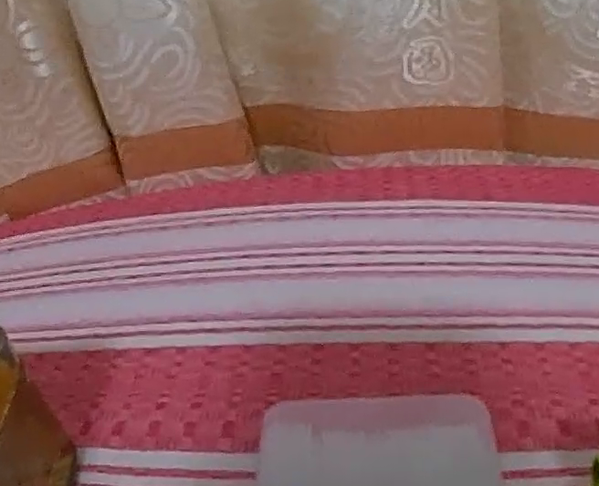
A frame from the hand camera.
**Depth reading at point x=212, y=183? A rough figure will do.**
354 mm from the camera.

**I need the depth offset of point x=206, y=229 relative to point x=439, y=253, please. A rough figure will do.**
Point x=206, y=229 is farther by 47 mm.

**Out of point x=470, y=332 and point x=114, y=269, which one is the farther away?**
That's point x=114, y=269.

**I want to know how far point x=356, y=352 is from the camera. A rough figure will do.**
Somewhere near 201 mm.

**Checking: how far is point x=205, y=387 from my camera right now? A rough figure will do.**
Approximately 195 mm.

